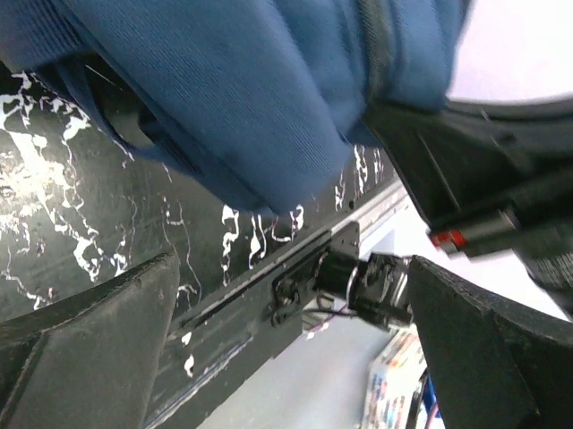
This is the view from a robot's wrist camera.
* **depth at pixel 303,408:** 24 inches
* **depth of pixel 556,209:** 7 inches
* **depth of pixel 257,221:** 17 inches
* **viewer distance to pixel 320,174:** 5 inches
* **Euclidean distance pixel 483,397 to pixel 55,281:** 11 inches
